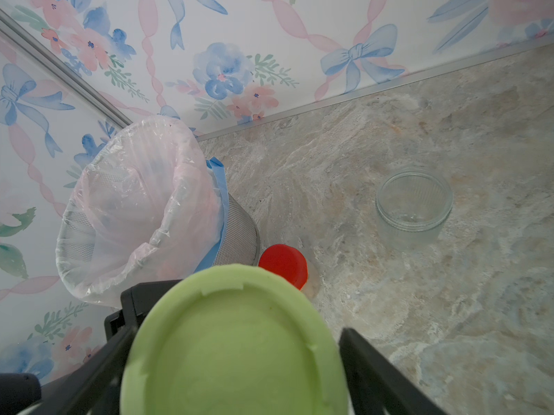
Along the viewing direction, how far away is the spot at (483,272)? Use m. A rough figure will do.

The spot at (483,272) sits about 0.38 m away.

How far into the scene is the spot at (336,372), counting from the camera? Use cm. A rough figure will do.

8 cm or so.

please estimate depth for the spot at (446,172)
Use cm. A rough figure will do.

Around 45 cm.

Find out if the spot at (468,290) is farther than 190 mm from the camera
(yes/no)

yes

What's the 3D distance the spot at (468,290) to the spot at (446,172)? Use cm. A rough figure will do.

~18 cm

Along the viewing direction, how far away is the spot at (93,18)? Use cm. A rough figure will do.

Its depth is about 46 cm.

